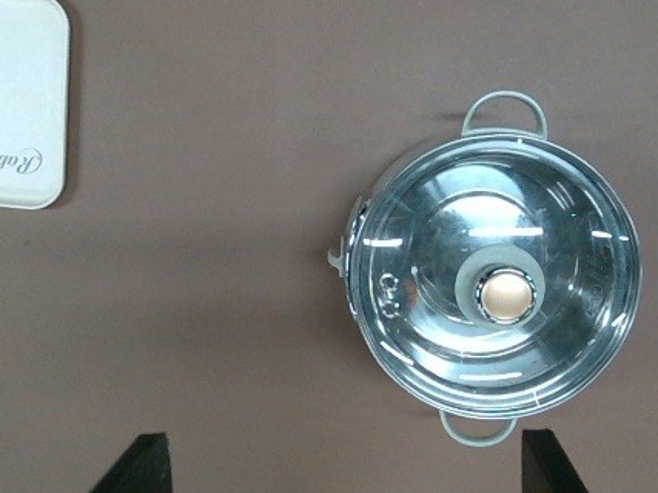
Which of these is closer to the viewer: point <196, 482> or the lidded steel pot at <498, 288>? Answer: the lidded steel pot at <498, 288>
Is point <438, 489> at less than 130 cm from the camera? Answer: yes
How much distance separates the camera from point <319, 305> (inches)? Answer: 25.4 in
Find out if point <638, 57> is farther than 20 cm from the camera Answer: yes
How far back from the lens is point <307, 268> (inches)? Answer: 25.2 in
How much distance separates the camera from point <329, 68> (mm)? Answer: 603 mm
